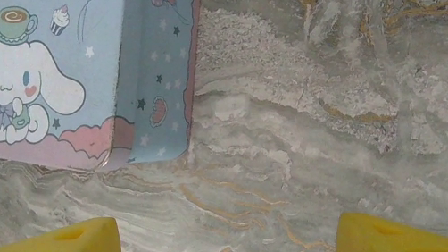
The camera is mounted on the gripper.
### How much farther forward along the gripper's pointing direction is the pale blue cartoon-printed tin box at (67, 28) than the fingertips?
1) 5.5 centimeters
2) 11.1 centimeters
2

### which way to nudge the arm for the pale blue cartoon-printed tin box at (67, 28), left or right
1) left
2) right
1

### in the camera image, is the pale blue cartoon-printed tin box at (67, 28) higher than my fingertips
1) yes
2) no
1

